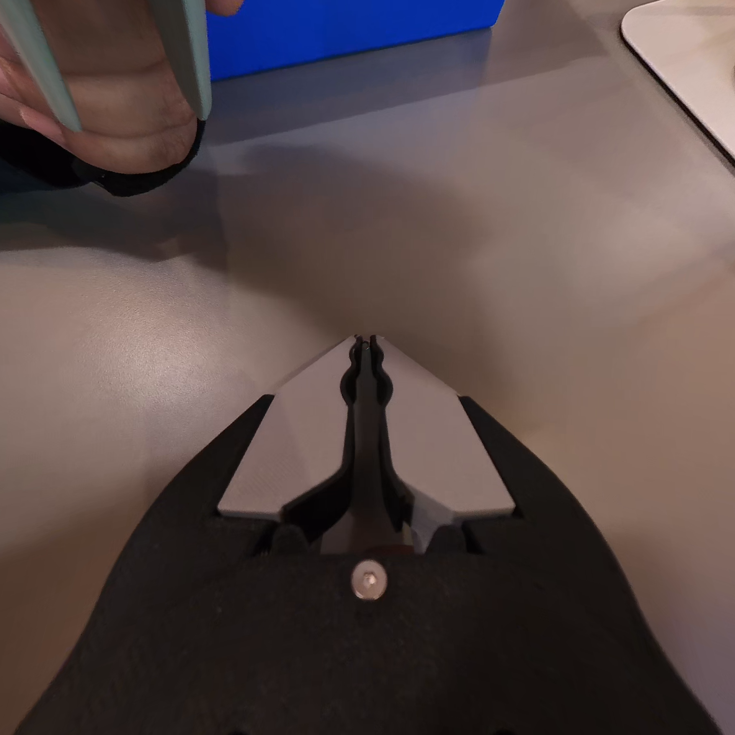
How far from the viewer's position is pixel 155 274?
0.553 feet

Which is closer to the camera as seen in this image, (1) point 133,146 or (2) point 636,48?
(1) point 133,146

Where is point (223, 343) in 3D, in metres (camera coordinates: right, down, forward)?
(-0.075, -0.012, 0.160)

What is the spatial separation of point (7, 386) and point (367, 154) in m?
0.231

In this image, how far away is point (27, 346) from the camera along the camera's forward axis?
0.155 meters

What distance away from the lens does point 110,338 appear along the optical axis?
15.8 centimetres

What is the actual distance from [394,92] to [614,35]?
0.596 feet

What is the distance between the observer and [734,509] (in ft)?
0.479

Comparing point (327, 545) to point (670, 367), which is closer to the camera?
point (327, 545)

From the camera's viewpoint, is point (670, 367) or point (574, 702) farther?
point (670, 367)

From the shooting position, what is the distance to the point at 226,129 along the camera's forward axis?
0.197 metres

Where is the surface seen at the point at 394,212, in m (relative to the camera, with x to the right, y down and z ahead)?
(0.016, -0.093, 0.185)

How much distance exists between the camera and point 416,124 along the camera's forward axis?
20.4 centimetres

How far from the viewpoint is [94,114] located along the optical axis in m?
0.100

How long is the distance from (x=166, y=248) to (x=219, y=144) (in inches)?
3.11

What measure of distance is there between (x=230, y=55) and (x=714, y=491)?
1.166 feet

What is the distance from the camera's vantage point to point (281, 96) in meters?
0.206
